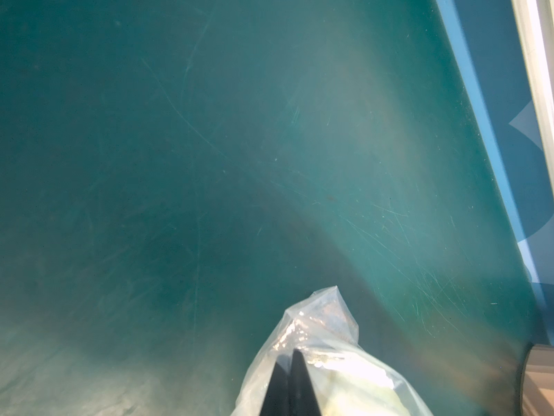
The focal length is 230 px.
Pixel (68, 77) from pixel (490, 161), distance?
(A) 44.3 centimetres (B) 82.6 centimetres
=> A
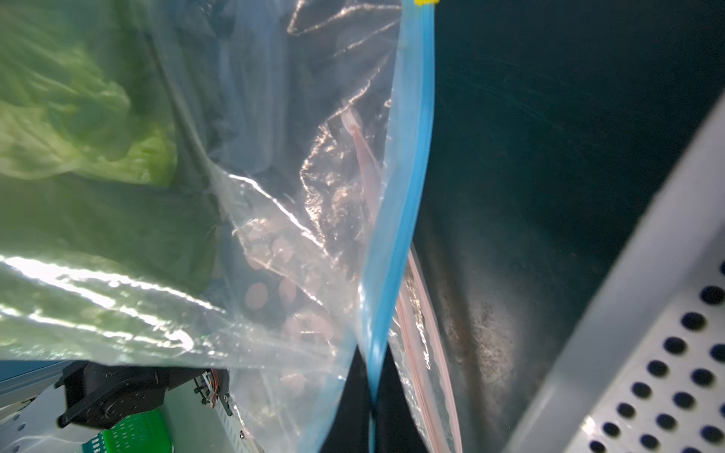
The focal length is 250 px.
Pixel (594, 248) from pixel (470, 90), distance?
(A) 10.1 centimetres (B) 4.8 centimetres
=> A
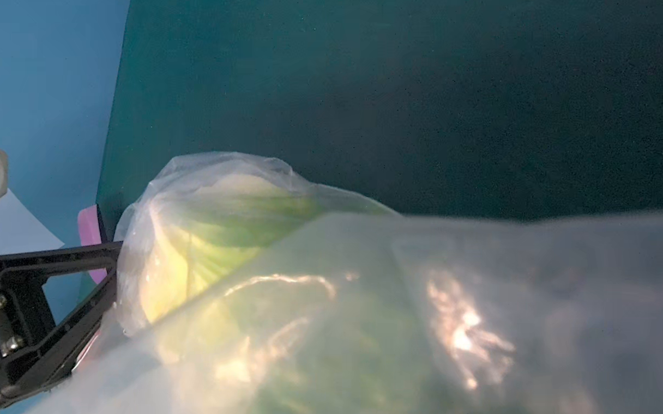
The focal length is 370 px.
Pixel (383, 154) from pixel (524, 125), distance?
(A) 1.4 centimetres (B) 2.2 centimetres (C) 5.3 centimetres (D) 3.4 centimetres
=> C
